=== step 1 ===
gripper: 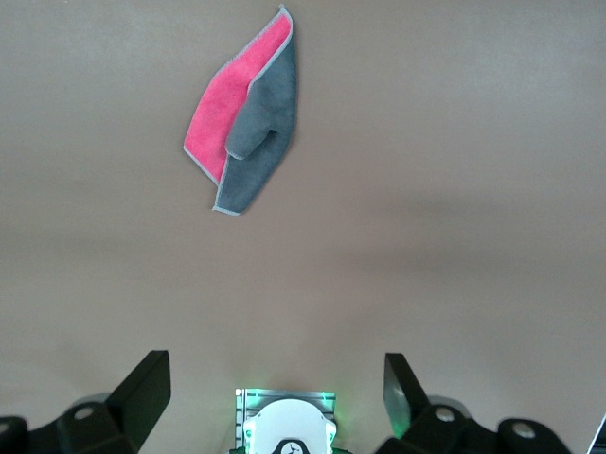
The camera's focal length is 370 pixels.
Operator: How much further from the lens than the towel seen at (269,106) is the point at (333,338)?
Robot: 15.3 cm
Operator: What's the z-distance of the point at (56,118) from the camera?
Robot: 54.3 cm
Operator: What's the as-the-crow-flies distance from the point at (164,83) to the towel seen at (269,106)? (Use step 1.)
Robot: 15.9 cm
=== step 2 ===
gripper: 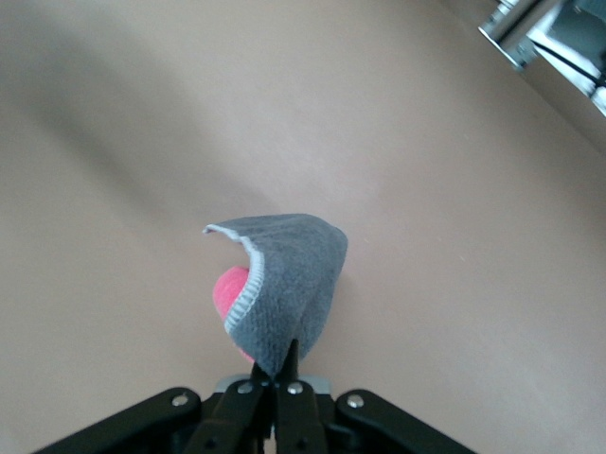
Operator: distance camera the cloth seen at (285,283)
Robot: 19.5 cm
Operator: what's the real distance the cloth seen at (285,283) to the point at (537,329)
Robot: 44.6 cm
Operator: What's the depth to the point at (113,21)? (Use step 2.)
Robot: 51.1 cm
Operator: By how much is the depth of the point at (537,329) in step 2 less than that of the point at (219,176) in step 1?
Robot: 8.6 cm
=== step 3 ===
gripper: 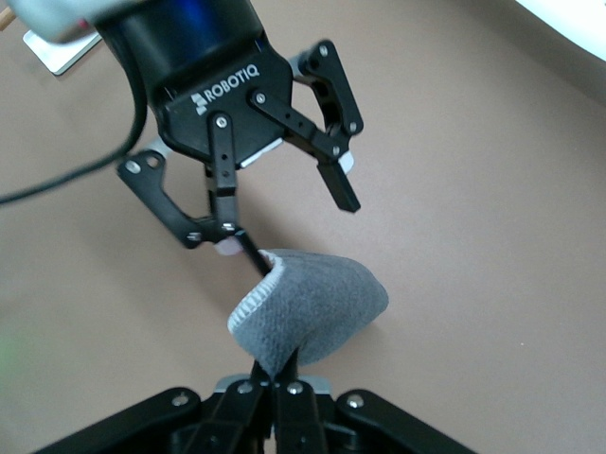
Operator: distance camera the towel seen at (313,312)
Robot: 14.1 cm
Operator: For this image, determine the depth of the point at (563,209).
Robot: 48.1 cm
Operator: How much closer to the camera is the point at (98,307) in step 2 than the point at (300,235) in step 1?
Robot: 12.9 cm
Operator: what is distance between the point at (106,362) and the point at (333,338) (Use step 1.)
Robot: 43.1 cm
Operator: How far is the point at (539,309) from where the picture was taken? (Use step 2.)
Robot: 48.7 cm
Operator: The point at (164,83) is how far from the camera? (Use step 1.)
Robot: 53.2 cm
